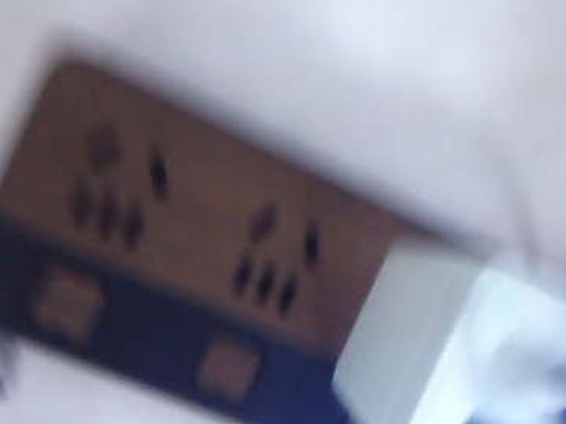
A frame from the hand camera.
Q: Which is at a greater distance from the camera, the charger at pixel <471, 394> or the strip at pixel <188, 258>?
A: The strip
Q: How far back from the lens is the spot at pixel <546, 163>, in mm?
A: ~227 mm
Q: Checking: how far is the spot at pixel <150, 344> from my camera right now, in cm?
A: ~18.4 cm
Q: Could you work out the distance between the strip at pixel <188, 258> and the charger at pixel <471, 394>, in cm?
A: ~8.6 cm
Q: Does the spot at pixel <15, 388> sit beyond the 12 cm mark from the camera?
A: Yes
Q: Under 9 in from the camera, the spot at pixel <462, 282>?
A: Yes
